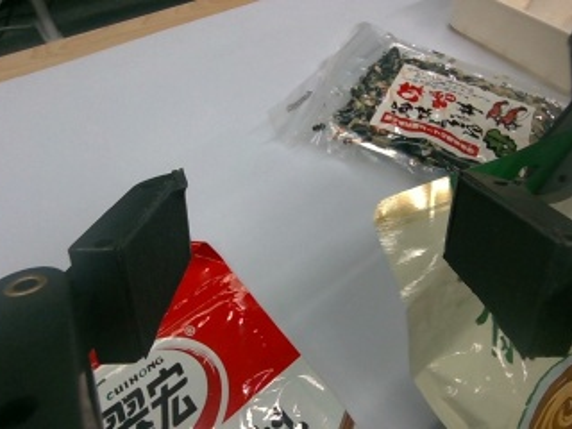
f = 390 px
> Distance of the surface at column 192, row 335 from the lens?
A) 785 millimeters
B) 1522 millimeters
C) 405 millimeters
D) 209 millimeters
D) 209 millimeters
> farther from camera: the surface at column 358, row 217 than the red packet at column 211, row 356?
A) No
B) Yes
B) Yes
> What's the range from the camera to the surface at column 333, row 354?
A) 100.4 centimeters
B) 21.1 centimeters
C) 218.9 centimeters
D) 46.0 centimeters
B) 21.1 centimeters
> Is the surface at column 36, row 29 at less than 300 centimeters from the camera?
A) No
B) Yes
B) Yes
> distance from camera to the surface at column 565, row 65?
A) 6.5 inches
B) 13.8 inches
B) 13.8 inches
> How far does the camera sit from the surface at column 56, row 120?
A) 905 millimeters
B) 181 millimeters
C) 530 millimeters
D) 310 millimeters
D) 310 millimeters
